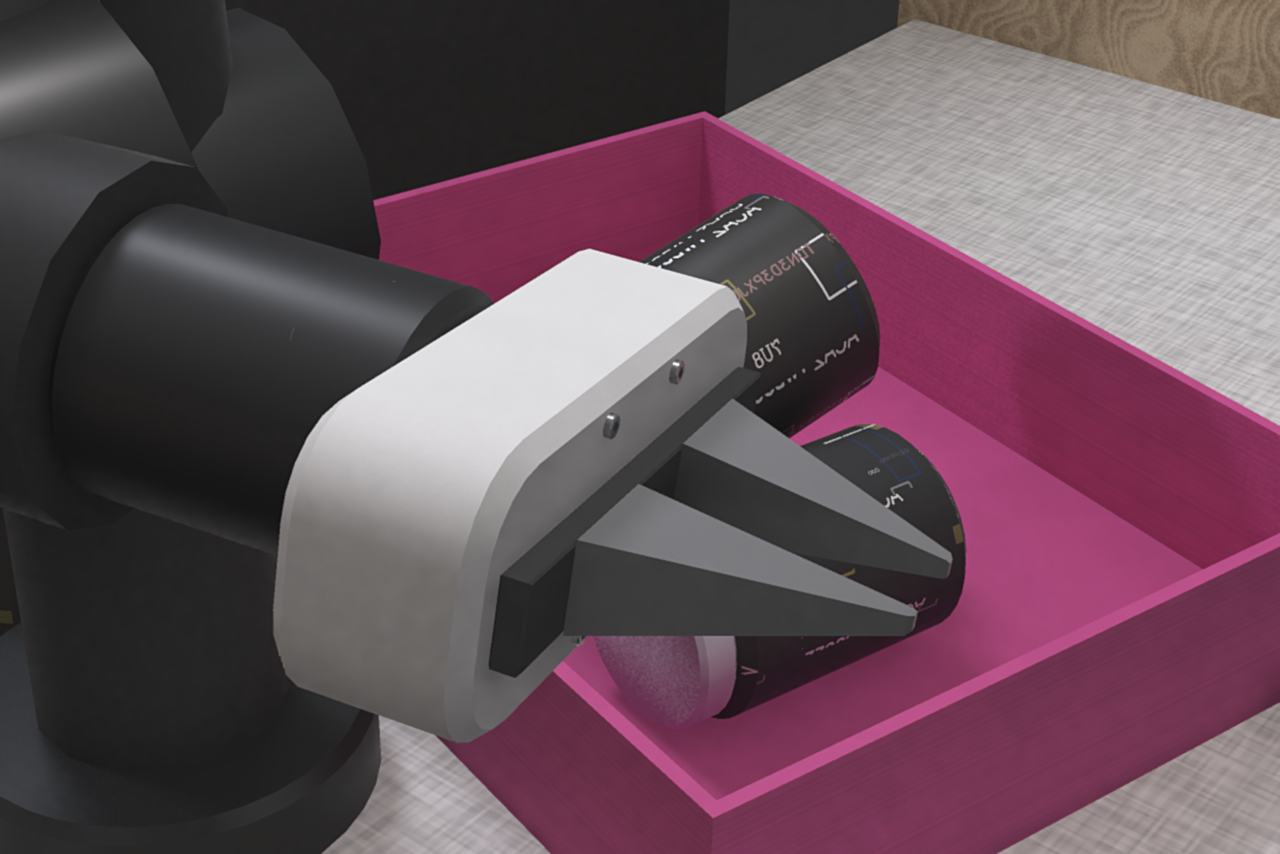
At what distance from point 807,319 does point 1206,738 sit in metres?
0.201

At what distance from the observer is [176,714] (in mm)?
659

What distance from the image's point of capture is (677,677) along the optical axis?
71.2cm

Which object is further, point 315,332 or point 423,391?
point 315,332

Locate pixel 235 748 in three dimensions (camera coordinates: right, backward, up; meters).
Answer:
(-0.128, -0.677, -0.102)

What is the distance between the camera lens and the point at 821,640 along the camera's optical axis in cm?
72.0

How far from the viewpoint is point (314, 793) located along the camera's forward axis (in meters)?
0.669

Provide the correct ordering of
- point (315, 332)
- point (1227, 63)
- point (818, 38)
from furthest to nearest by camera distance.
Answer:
point (818, 38), point (1227, 63), point (315, 332)

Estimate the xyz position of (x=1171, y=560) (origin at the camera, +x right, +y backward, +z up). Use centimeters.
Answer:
(20.7, -83.5, -5.2)

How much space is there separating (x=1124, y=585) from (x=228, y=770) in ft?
1.151

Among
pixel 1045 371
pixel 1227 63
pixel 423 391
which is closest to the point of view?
pixel 423 391

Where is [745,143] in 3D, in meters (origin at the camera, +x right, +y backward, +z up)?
(0.049, -0.994, 0.132)

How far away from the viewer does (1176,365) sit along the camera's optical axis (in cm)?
97.3

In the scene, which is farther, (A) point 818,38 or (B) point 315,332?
(A) point 818,38

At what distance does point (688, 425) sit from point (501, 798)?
11.91 inches

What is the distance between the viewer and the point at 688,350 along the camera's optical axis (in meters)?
0.436

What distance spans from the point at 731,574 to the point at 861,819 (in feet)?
0.893

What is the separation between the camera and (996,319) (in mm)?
886

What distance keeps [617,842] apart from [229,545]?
14.7 centimetres

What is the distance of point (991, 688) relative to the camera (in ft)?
2.133

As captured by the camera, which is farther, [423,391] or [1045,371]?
[1045,371]

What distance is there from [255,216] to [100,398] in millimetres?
171

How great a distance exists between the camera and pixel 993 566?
0.829 meters
